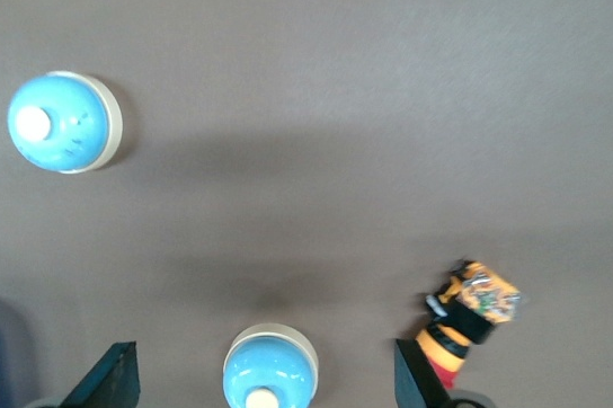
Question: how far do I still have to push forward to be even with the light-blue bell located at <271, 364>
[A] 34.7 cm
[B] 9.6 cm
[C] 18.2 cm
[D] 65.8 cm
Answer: [B] 9.6 cm

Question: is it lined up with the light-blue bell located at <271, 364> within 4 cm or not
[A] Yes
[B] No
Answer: [B] No

